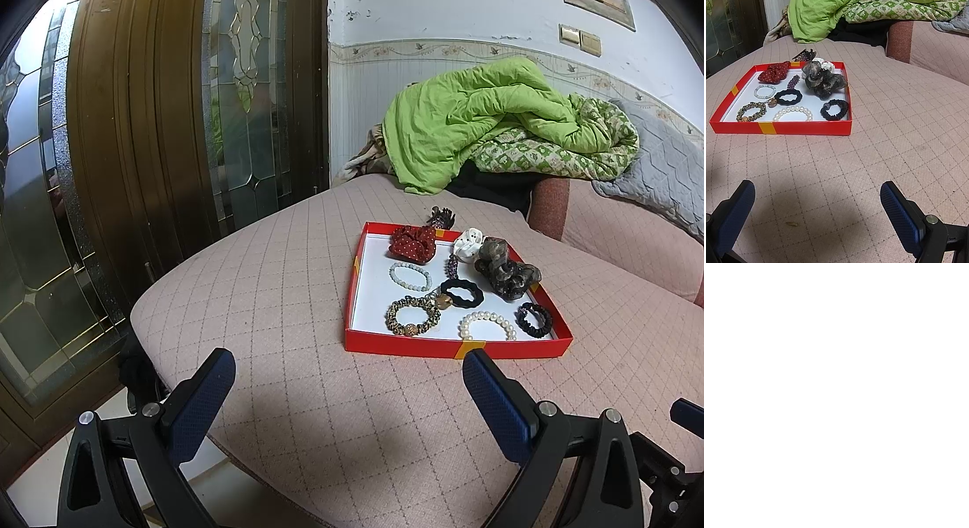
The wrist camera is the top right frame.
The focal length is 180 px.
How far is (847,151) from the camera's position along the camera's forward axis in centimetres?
26.9

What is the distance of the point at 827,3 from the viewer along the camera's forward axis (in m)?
0.581

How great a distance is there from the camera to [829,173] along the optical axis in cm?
23.9

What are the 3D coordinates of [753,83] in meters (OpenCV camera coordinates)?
(-0.222, -0.132, 0.419)

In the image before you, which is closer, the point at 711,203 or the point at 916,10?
the point at 711,203

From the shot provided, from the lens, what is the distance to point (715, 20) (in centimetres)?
66.4

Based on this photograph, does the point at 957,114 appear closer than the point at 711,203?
No

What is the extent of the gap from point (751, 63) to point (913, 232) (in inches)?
26.32

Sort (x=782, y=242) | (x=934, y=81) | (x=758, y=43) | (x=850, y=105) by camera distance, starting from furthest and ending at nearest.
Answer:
(x=758, y=43), (x=934, y=81), (x=850, y=105), (x=782, y=242)

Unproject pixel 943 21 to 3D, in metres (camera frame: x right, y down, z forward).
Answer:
(0.427, -0.421, 0.489)

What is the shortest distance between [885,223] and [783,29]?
932mm

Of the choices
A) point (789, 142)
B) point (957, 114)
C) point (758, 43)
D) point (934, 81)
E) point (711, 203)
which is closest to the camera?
point (711, 203)

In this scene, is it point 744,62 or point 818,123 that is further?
point 744,62

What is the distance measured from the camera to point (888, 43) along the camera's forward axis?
0.641 m

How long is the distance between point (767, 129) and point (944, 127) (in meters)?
0.350

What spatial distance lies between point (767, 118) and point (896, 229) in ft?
0.962

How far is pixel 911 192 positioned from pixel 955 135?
19.0cm

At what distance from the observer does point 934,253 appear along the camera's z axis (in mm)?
48

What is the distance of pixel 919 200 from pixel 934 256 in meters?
0.184

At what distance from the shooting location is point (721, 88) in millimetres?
413

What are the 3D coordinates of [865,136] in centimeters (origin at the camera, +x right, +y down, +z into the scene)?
(4.8, 0.8, 29.9)

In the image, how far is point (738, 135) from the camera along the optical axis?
28.0cm

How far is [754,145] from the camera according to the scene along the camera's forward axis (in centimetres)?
26.6
